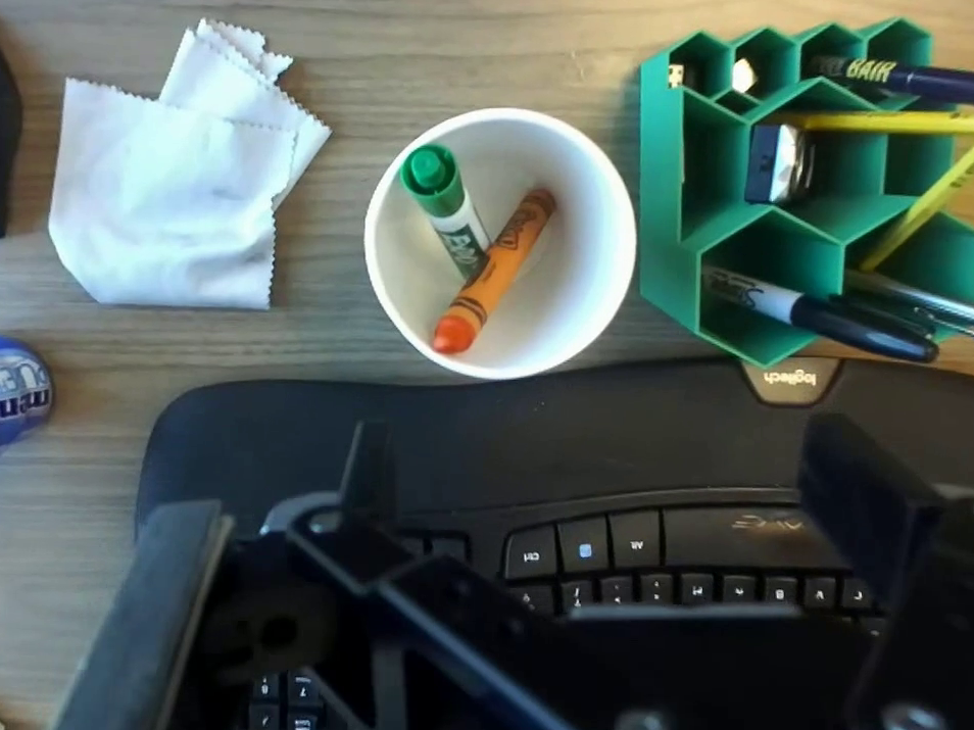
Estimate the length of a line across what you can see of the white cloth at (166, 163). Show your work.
Physical size: about 10.9 cm
Edge pixels: (58, 150), (297, 179)
Apparent size = sqrt((297 - 58)^2 + (179 - 150)^2) = 241 px
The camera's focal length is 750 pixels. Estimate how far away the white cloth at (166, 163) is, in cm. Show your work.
Distance = focal length * physical size / apparent size = 750 * 10.9 / 241 = 33.9 cm
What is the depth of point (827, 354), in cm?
36.5
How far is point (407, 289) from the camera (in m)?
0.27
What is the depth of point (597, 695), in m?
0.07
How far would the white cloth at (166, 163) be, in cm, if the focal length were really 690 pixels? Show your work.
Distance = focal length * physical size / apparent size = 690 * 10.9 / 241 = 31.2 cm
